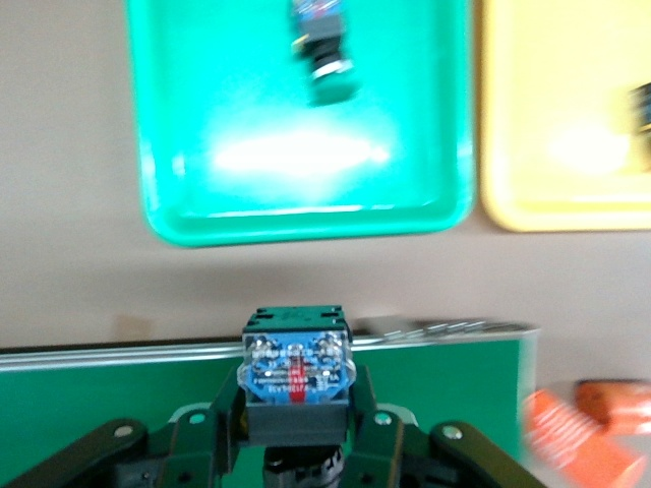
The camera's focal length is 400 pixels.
### Determine whether point x=453, y=463 or point x=342, y=105 is closer to the camera.
a) point x=453, y=463
b) point x=342, y=105
a

### Seen from the camera, which is farther off, point x=298, y=450 or point x=560, y=159?
a) point x=560, y=159
b) point x=298, y=450
a

### Is point x=341, y=117 out past 80 cm from the camera?
a) Yes
b) No
b

